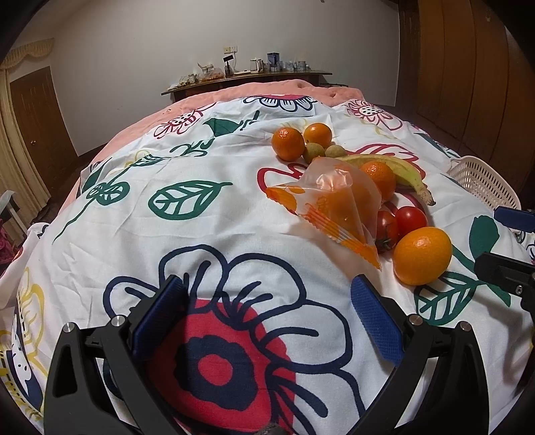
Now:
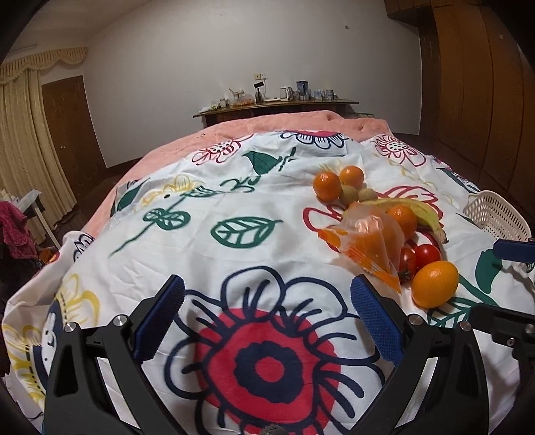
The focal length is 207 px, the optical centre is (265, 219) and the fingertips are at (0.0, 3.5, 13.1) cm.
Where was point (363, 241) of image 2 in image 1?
[326, 201]
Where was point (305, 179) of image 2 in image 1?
[265, 138]
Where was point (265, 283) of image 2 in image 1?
[205, 265]
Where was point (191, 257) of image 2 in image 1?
[126, 235]
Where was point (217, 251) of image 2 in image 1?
[153, 225]
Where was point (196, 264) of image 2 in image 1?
[130, 243]
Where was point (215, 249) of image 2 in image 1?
[151, 223]
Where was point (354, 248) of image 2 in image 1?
[314, 209]
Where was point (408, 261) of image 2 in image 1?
[387, 227]
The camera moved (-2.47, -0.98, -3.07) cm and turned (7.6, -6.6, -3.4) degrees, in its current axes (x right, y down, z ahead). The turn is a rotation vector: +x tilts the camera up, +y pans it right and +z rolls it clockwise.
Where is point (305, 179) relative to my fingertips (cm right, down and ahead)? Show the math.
Same point in image 1: (265, 138)
Lens distortion: too large to triangulate
Estimated depth ≈ 29.8 cm
Right of the camera ≈ 5.9 cm
Down from the camera ≈ -6.0 cm
Offset = (right, down, depth) − fingertips = (5.9, -6.0, 29.8) − (0.0, 3.5, 13.1) = (5.9, -9.5, 16.7) cm
Between the fingers? no
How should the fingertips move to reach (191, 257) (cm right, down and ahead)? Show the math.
Same point in image 1: (126, 235)
Lens distortion: too large to triangulate
Estimated depth ≈ 15.8 cm
Right of the camera ≈ -6.1 cm
Down from the camera ≈ 3.1 cm
Offset = (right, down, depth) − fingertips = (-6.1, 3.1, 15.8) − (0.0, 3.5, 13.1) = (-6.1, -0.4, 2.7) cm
Between the fingers? no
